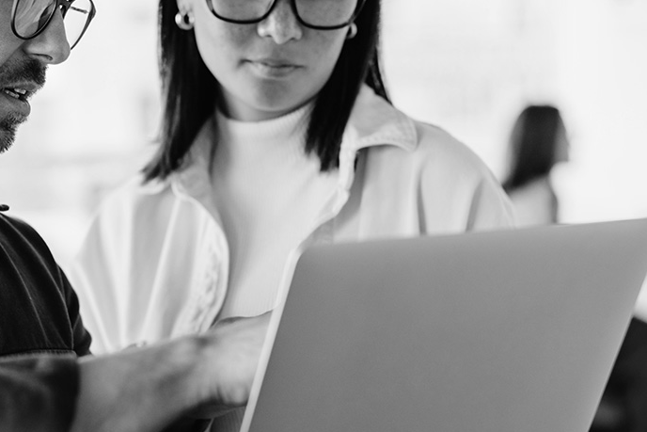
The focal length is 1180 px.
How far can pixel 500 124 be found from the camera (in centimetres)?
639

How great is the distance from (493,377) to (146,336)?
2.42ft

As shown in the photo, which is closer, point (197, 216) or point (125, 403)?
point (125, 403)

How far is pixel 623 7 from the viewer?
524 cm

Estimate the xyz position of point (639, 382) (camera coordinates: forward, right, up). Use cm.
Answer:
(385, 100, -53)

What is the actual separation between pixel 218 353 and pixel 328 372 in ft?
0.31

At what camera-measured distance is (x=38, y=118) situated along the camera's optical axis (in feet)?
19.1

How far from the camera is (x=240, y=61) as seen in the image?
1.70 m

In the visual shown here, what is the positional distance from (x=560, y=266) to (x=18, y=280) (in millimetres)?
664

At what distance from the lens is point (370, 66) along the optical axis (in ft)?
6.07

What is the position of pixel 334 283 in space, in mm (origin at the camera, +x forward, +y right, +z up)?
(946, 8, -54)

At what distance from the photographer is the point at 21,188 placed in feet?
18.9

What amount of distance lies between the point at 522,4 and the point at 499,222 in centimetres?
497

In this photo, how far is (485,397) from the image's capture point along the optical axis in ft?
3.73

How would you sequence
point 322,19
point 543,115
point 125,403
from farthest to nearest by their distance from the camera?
point 543,115 > point 322,19 > point 125,403

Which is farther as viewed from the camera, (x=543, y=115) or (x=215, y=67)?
(x=543, y=115)

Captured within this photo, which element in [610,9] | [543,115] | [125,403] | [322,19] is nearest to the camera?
[125,403]

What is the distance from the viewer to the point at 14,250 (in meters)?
1.47

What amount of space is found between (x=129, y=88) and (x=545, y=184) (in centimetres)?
258

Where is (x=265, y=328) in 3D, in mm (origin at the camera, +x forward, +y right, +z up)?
(961, -47, -92)

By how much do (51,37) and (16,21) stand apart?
54mm

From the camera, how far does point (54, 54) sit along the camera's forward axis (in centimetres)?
125

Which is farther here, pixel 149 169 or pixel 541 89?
pixel 541 89
